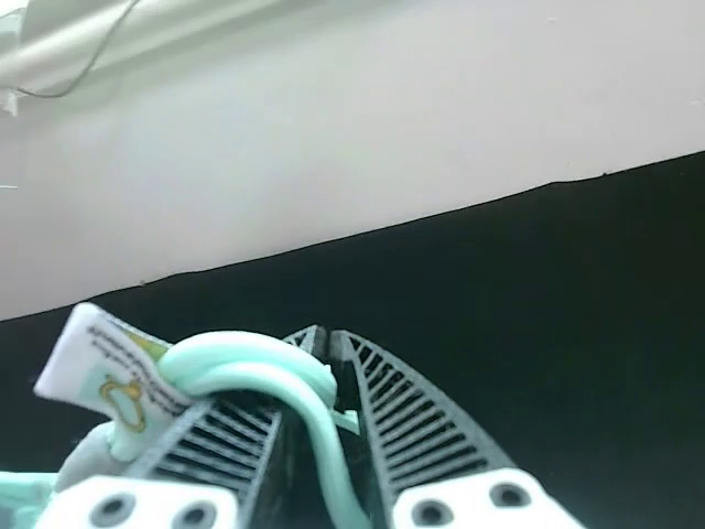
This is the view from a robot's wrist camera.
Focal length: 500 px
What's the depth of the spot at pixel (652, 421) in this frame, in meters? Somewhere near 0.307 meters.
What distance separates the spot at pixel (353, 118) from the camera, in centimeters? About 41.6 centimeters from the camera.
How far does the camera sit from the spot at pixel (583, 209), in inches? 17.3 inches.
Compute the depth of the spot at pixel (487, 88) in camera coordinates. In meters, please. Estimated at 0.398 meters.
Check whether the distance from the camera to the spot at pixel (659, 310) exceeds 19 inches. No
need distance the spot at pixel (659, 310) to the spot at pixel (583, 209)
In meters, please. Straight line: 0.119 meters.
